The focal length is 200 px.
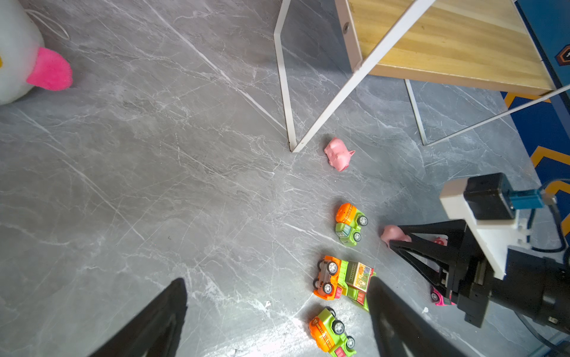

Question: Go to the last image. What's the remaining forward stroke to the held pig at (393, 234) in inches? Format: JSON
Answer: {"answer_in": 6.5}

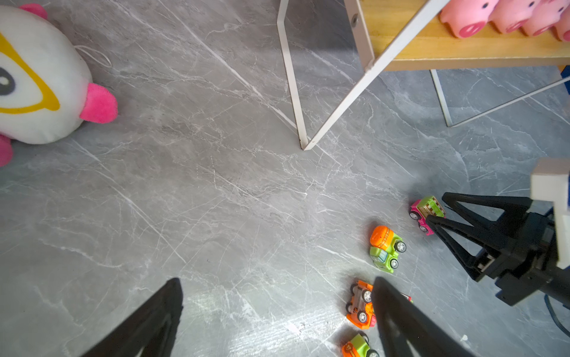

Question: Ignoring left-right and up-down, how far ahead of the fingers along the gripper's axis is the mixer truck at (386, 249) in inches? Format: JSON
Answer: {"answer_in": 5.2}

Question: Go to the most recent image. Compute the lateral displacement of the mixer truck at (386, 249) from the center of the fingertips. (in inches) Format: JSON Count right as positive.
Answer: {"right_in": 5.6}

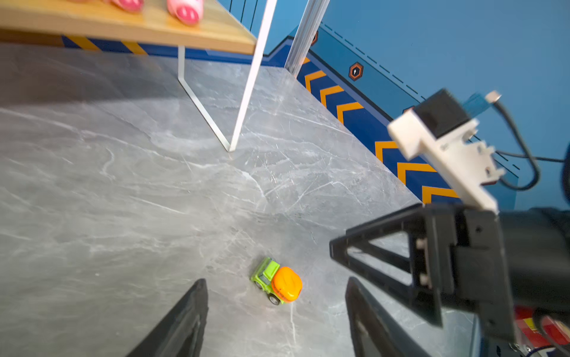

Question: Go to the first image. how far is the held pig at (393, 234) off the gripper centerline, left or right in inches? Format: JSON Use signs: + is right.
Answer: {"right_in": 6.8}

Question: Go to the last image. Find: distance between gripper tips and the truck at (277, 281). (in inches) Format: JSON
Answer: {"answer_in": 4.8}

